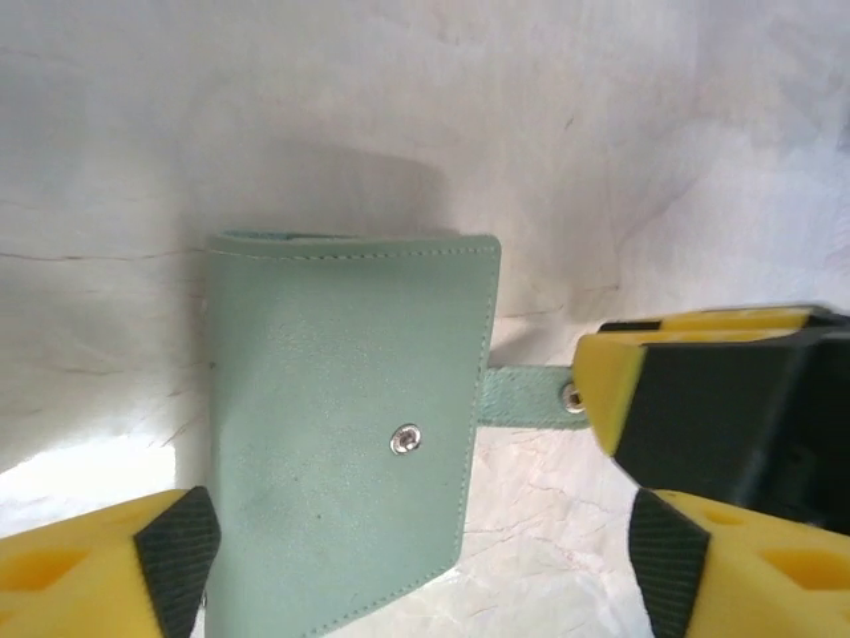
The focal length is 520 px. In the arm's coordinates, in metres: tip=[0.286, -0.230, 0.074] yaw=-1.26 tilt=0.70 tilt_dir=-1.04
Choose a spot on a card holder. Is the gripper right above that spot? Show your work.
Card holder: at (347, 399)
Spot straight below the gripper: (329, 444)
Error right in the picture ≈ 0.004 m
Error up in the picture ≈ 0.010 m
Picture right, in the arm's axes = (cos(yaw), sin(yaw)) = (cos(-1.26), sin(-1.26)) = (0.306, -0.952)
Picture up, in the arm's axes = (-sin(yaw), cos(yaw)) = (0.952, 0.306)
Move = error right × picture right + error up × picture up = 0.004 × (0.306, -0.952) + 0.010 × (0.952, 0.306) = (0.011, -0.001) m
Goal = tip + move = (0.286, -0.230) + (0.011, -0.001) = (0.297, -0.231) m
Distance to move = √(0.011² + (-0.001)²) = 0.011 m
Lined up (within 0.02 m)? 0.011 < 0.02, so yes
